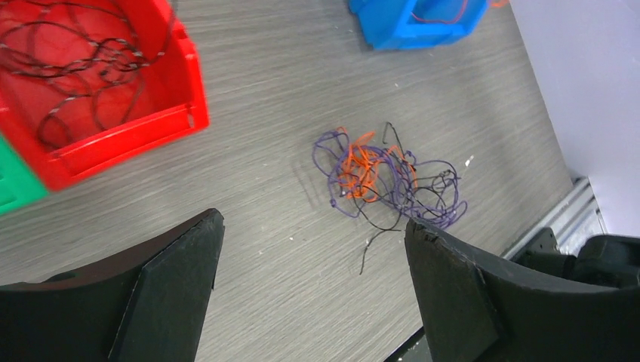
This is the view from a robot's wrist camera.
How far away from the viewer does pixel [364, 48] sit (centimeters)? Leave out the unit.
41.5

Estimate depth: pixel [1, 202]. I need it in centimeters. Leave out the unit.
19.8

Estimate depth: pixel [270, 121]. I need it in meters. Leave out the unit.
0.335

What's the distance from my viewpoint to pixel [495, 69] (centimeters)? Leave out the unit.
56.0

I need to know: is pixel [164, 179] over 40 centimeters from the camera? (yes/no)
no

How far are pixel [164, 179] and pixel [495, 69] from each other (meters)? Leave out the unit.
0.554

